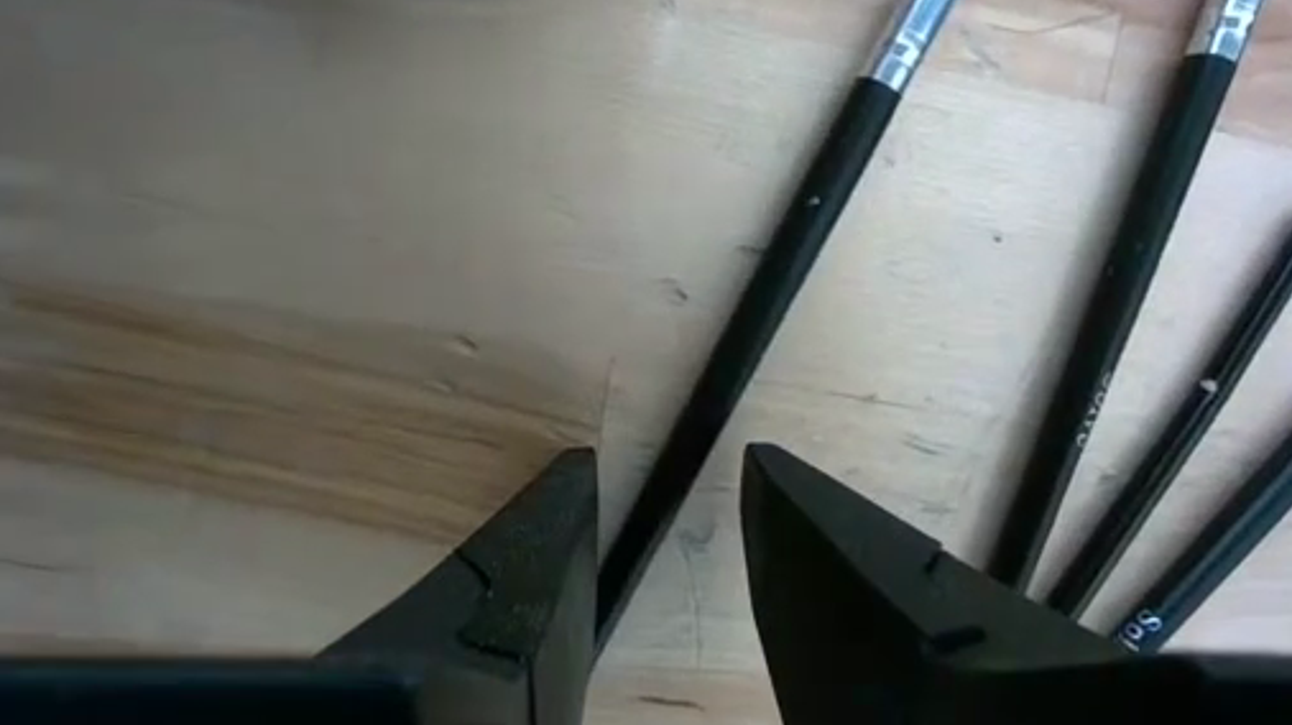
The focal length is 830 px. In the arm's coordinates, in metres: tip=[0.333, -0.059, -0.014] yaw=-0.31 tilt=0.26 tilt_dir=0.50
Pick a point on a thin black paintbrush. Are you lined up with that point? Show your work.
Thin black paintbrush: at (1219, 42)
Where the gripper would land: (667, 474)
Offset right in the picture ≈ 0.078 m
Offset up in the picture ≈ 0.058 m
Picture right, in the arm's axes = (cos(yaw), sin(yaw)) = (cos(-0.31), sin(-0.31)) = (0.952, -0.305)
Picture up, in the arm's axes = (-sin(yaw), cos(yaw)) = (0.305, 0.952)
Move = offset right × picture right + offset up × picture up = 0.078 × (0.952, -0.305) + 0.058 × (0.305, 0.952) = (0.092, 0.031) m
Target = tip + move = (0.333, -0.059) + (0.092, 0.031) = (0.425, -0.028) m
Length of the move = √(0.092² + 0.031²) = 0.097 m
Lined up (within 0.02 m)? 0.097 ≥ 0.02, so no
